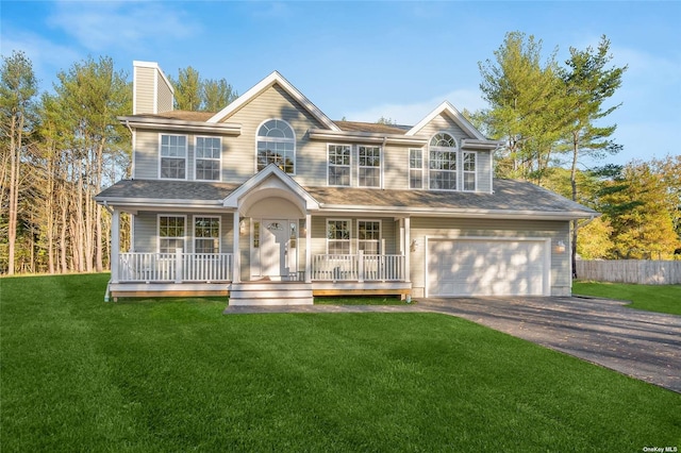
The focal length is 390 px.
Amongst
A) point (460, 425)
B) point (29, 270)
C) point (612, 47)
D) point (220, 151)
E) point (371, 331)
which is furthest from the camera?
point (29, 270)

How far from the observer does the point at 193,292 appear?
1137 cm

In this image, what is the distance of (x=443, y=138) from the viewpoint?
15047 millimetres

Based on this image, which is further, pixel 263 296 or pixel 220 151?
pixel 220 151

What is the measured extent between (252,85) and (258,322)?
9.01 metres

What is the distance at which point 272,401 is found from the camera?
424 cm

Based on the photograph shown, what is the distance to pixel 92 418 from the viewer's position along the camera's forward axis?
148 inches

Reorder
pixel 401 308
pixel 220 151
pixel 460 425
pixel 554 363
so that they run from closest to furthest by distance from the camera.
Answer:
pixel 460 425, pixel 554 363, pixel 401 308, pixel 220 151

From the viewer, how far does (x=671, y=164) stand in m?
30.6

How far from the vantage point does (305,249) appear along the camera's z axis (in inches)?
492

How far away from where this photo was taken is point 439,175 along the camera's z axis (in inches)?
595

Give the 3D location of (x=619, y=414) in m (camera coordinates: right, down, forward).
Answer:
(2.92, 1.96, 4.08)

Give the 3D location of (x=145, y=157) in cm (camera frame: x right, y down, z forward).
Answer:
(-664, -234, 1330)

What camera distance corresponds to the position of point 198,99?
32000 millimetres

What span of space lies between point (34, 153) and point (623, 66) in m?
37.6

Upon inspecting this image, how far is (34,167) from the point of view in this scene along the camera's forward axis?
2605cm

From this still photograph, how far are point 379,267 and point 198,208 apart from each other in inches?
232

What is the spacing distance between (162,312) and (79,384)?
462cm

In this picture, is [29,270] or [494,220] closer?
[494,220]

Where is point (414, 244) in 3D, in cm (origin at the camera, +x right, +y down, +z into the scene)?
(257, 61, 1361)

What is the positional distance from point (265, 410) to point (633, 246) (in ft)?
110

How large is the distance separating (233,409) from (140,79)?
15023mm
